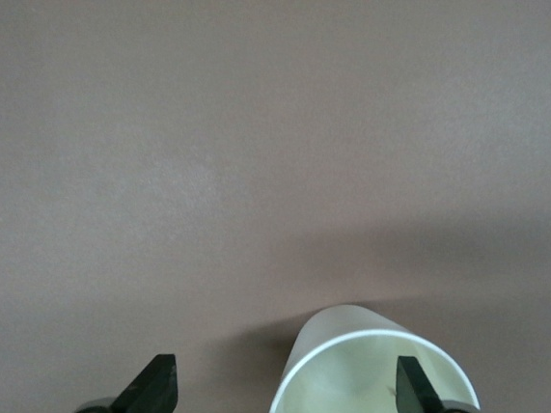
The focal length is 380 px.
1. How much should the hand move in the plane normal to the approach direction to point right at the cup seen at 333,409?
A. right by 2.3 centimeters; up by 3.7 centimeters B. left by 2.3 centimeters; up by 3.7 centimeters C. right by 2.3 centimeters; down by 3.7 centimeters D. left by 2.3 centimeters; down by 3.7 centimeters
C.
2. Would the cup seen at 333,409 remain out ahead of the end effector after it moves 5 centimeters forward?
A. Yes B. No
B.
